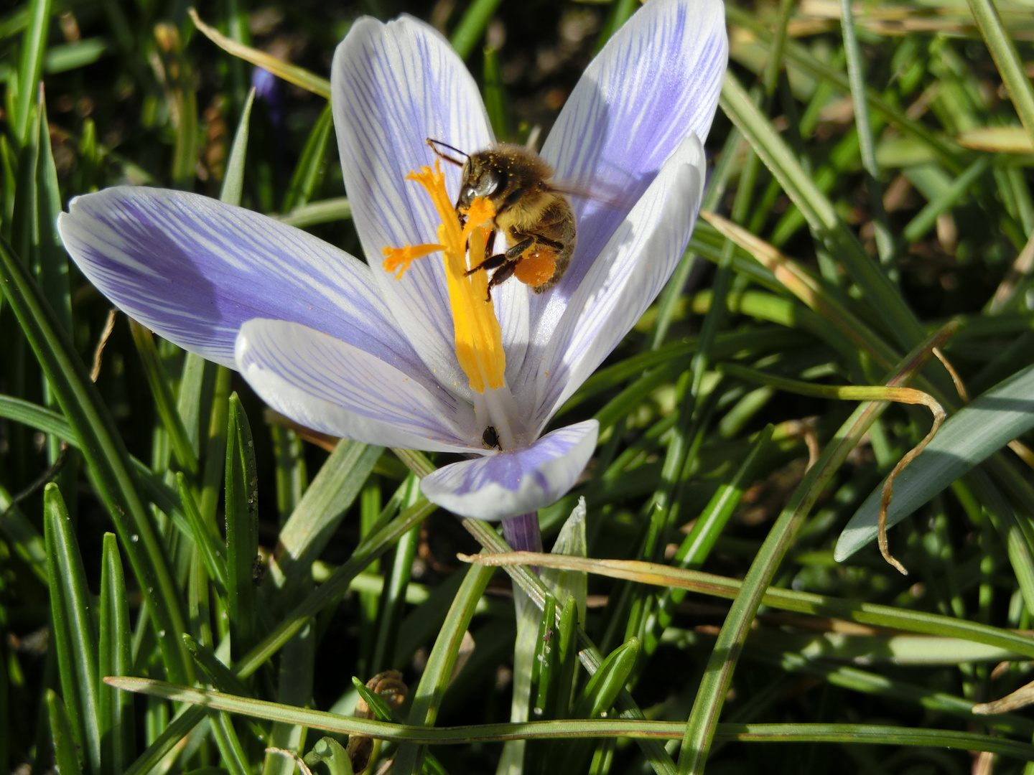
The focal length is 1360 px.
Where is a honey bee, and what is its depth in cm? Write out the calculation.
Location: (518, 212)
Opposite edges: (429, 138), (556, 284)
Span in pixels = sqrt((556 - 429)^2 + (284 - 138)^2) = 194 px
Actual span: about 1.5 cm
Distance from the camera = focal length * actual span / span in pixels = 1360 * 1.5 / 194 = 10.5 cm
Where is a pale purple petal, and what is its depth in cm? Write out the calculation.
Location: (390, 147)
Opposite edges: (390, 23), (449, 389)
Span in pixels = sqrt((449 - 390)^2 + (389 - 23)^2) = 371 px
Actual span: about 3.0 cm
Distance from the camera = focal length * actual span / span in pixels = 1360 * 3.0 / 371 = 11.0 cm
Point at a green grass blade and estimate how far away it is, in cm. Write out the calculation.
Location: (820, 212)
Opposite edges: (725, 80), (915, 342)
Span in pixels = sqrt((915 - 725)^2 + (342 - 80)^2) = 324 px
Actual span: about 2.9 cm
Distance from the camera = focal length * actual span / span in pixels = 1360 * 2.9 / 324 = 12.2 cm
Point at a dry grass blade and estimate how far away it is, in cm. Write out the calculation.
Location: (904, 461)
Opposite edges: (883, 558), (935, 347)
Span in pixels = sqrt((935 - 883)^2 + (558 - 347)^2) = 217 px
Actual span: about 1.6 cm
Distance from the camera = focal length * actual span / span in pixels = 1360 * 1.6 / 217 = 10.0 cm
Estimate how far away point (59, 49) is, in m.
0.157
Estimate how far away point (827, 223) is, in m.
0.120
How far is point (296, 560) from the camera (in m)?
0.111
